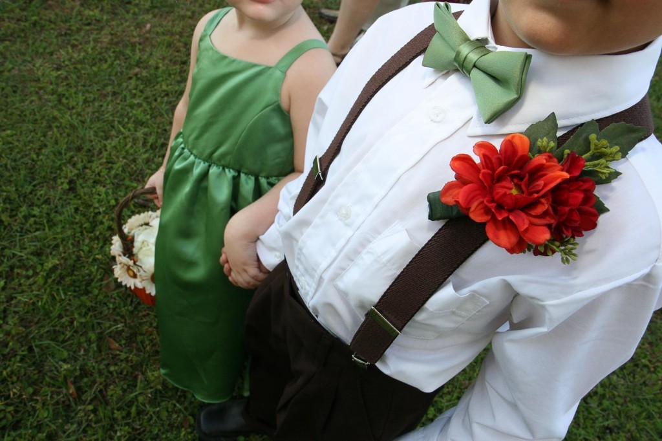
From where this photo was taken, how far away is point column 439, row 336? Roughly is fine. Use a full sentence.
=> Seen from the camera, point column 439, row 336 lies at a depth of 3 feet.
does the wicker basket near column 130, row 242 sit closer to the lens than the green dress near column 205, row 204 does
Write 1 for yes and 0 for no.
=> 0
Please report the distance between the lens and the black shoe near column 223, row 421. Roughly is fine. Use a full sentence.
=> From where the picture was taken, the black shoe near column 223, row 421 is about 5 feet away.
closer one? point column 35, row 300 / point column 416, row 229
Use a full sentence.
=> The nearer to the camera, of point column 35, row 300 and point column 416, row 229, is point column 416, row 229.
